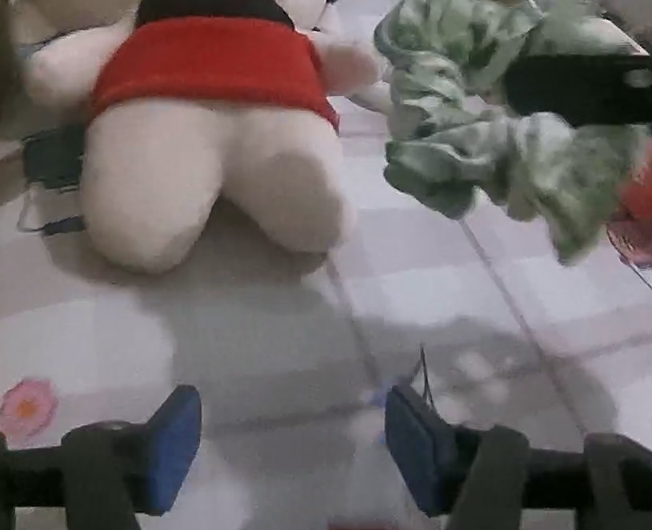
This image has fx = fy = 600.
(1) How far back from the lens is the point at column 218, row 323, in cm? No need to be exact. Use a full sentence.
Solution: The point at column 218, row 323 lies at roughly 20 centimeters from the camera.
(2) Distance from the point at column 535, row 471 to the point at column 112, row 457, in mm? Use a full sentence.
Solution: The Euclidean distance from the point at column 112, row 457 to the point at column 535, row 471 measures 69 millimeters.
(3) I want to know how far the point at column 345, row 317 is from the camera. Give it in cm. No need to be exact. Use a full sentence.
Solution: The point at column 345, row 317 sits 21 centimeters from the camera.
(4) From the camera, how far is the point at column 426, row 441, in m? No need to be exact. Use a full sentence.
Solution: Looking through the camera, the point at column 426, row 441 is about 0.11 meters away.
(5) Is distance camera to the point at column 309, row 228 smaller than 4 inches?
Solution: No.
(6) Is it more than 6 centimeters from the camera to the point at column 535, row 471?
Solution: Yes.
